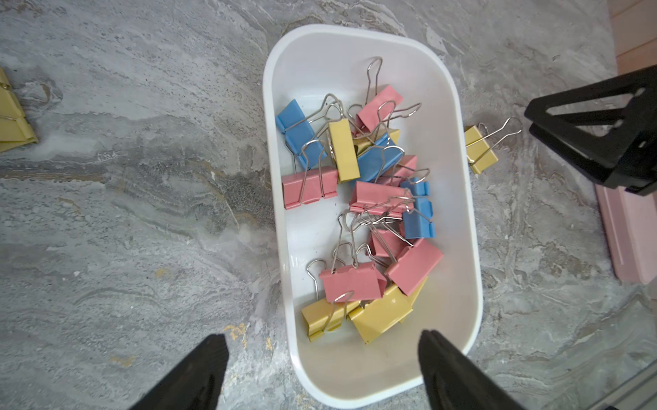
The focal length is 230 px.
<question>What's the distance to the spot at (x=181, y=198) from the camera position? In centimeters, please.</question>
<answer>About 18.1 cm.</answer>
<question>What's the distance to the spot at (x=439, y=264) from the camera position? In centimeters, please.</question>
<answer>About 21.3 cm.</answer>
<question>What's the distance to the pastel clips near (x=359, y=199) from the camera position? In centimeters, please.</question>
<answer>About 19.1 cm.</answer>
<question>What's the distance to the shallow white plastic storage box near (x=320, y=60) from the camera position? In centimeters, please.</question>
<answer>About 17.7 cm.</answer>
